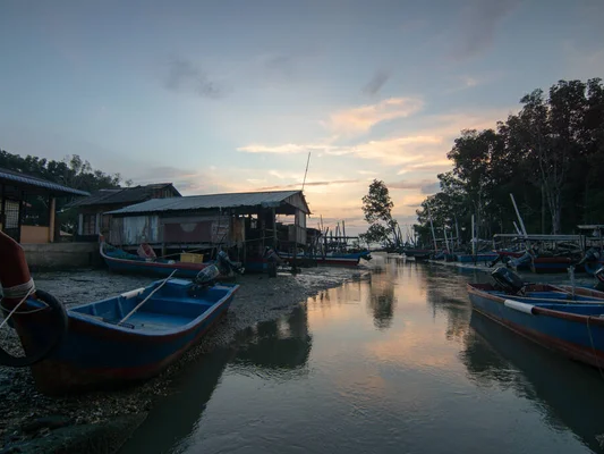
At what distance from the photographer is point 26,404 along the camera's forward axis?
401cm

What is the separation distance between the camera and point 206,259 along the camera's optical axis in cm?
1933

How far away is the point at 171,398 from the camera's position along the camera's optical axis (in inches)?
188

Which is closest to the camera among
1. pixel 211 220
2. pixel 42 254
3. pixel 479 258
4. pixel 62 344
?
pixel 62 344

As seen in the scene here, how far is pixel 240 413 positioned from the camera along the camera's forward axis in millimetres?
4557

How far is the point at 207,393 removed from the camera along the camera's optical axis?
511 centimetres

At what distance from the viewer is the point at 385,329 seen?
29.3 ft

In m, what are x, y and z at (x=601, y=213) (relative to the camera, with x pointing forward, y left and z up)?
(28.83, -23.72, 1.02)

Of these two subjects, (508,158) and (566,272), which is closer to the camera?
(566,272)

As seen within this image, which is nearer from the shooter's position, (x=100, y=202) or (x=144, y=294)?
(x=144, y=294)

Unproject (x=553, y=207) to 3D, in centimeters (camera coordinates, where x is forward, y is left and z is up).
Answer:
(2967, -2058, 161)

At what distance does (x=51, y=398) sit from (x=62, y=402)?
0.51 ft

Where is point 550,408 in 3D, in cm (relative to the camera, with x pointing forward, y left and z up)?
(492, -337, -246)

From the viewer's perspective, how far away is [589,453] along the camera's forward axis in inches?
153

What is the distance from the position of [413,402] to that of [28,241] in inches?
732

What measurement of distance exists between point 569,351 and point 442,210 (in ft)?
162

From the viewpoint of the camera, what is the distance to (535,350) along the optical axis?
7249 mm

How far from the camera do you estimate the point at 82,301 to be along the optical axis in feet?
31.5

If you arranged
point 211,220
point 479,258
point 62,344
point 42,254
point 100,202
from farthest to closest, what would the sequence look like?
point 479,258 > point 100,202 > point 211,220 > point 42,254 > point 62,344

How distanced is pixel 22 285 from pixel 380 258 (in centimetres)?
5678

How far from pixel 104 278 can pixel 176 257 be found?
523 cm

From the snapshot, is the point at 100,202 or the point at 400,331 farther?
the point at 100,202

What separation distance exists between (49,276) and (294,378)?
1303cm
